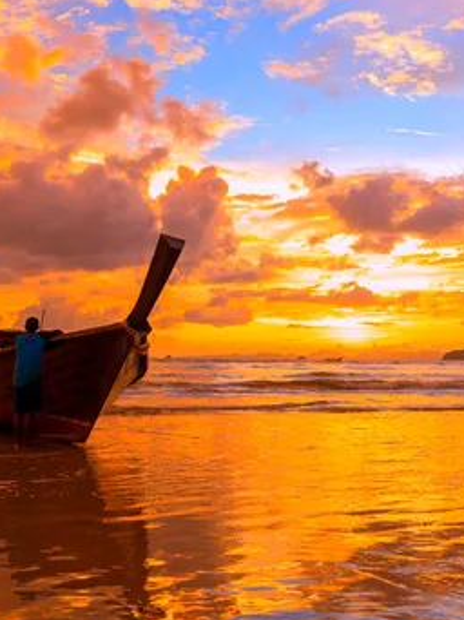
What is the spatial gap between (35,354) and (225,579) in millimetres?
10078

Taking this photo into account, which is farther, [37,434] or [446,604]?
[37,434]

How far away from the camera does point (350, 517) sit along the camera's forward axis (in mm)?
9162

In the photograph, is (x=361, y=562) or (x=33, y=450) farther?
(x=33, y=450)

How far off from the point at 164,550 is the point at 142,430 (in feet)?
44.4

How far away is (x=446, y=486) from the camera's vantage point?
38.2 feet

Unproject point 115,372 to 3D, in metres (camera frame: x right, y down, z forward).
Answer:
(-2.38, 1.27, 16.02)

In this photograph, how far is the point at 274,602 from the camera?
232 inches

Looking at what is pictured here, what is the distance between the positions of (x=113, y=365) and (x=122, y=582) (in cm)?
978

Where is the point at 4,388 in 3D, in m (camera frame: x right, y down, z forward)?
(-5.35, 1.86, 18.43)

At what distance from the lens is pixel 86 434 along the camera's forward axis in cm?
1648

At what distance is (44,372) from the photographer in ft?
55.2

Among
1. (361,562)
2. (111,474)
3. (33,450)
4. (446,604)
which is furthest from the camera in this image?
(33,450)

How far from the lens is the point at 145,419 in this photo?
24.7m

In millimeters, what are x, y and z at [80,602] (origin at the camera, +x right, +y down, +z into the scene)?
(-1092, 2091, 5802)

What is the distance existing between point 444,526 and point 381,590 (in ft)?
9.27

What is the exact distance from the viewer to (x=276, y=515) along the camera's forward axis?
9.16 m

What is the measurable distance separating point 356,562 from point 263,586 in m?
1.14

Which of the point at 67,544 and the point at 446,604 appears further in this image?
the point at 67,544

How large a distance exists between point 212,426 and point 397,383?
99.4 feet

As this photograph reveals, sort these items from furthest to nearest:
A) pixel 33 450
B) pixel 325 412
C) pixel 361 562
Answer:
pixel 325 412, pixel 33 450, pixel 361 562

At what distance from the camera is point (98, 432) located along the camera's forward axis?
66.6ft

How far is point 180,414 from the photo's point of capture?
2692 centimetres
